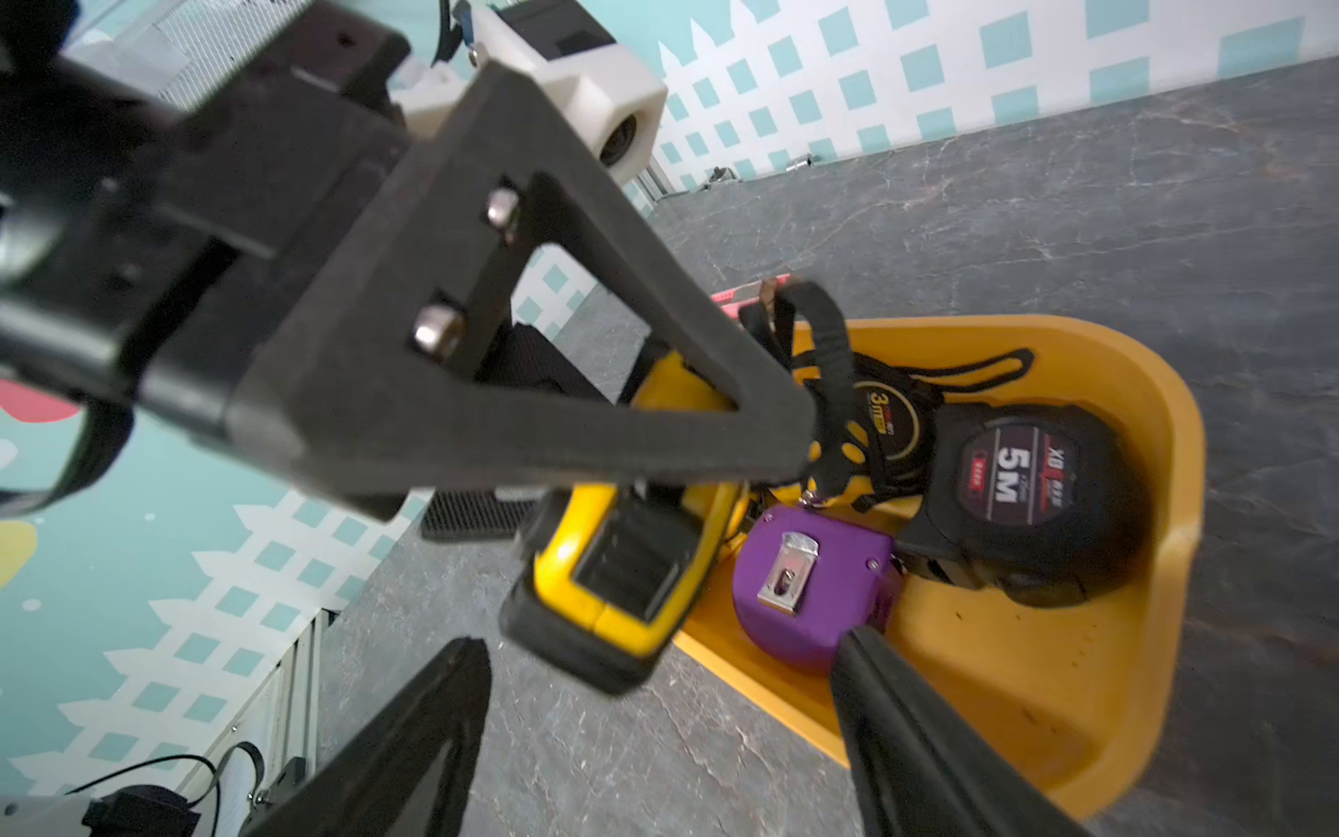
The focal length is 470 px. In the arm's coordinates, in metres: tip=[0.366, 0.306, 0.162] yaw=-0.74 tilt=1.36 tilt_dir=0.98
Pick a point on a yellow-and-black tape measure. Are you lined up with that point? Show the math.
Yellow-and-black tape measure: pixel (616, 579)
Where the gripper would land if lowered vertically: (662, 672)
Offset right in the image ≈ 0.008 m, ignoring height (the point only appears left of the landing spot because of the viewpoint)
Offset up in the image ≈ 0.005 m
Image right, in the arm's axes = (cos(yaw), sin(yaw)) = (cos(-0.74), sin(-0.74)) = (0.738, -0.674)
Image up, in the arm's axes = (-sin(yaw), cos(yaw)) = (0.674, 0.738)
Move = offset right · image right + offset up · image up = 0.008 · (0.738, -0.674) + 0.005 · (0.674, 0.738) = (0.009, -0.002) m
New position = tip + move = (0.366, 0.306) + (0.009, -0.002) = (0.375, 0.304) m
Distance to move = √(0.009² + (-0.002)²) = 0.009 m
Lined up (within 0.02 m)? 0.009 < 0.02, so yes
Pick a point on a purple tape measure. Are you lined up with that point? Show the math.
Purple tape measure: pixel (803, 586)
Where the gripper would land if lowered vertically: (662, 672)
Offset right in the image ≈ -0.003 m
Offset up in the image ≈ 0.070 m
Image right, in the arm's axes = (cos(yaw), sin(yaw)) = (cos(-0.74), sin(-0.74)) = (0.738, -0.674)
Image up, in the arm's axes = (-sin(yaw), cos(yaw)) = (0.674, 0.738)
Move = offset right · image right + offset up · image up = -0.003 · (0.738, -0.674) + 0.070 · (0.674, 0.738) = (0.045, 0.054) m
New position = tip + move = (0.366, 0.306) + (0.045, 0.054) = (0.411, 0.360) m
Distance to move = √(0.045² + 0.054²) = 0.070 m
Lined up (within 0.02 m)? 0.070 ≥ 0.02, so no
